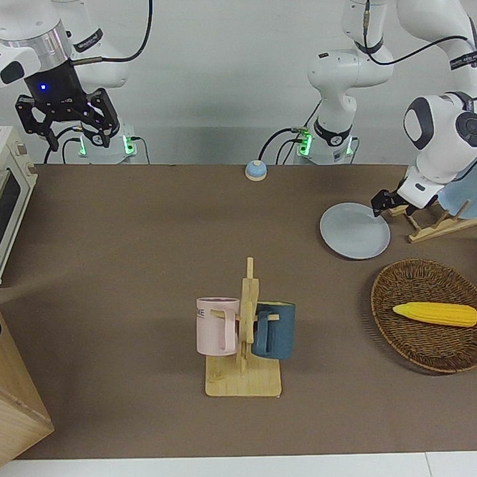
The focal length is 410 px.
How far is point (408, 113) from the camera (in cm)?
86.9
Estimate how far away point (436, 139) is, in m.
0.810
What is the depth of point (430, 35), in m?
0.844
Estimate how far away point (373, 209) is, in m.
1.017
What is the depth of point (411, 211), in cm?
106.0
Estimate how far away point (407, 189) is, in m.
0.878
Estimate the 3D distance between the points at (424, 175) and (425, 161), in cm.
3.1
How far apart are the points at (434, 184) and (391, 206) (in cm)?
14.6
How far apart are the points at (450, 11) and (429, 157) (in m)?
0.285
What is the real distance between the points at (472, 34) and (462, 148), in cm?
26.3
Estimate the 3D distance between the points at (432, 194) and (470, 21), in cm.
35.7
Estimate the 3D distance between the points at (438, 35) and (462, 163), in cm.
27.5
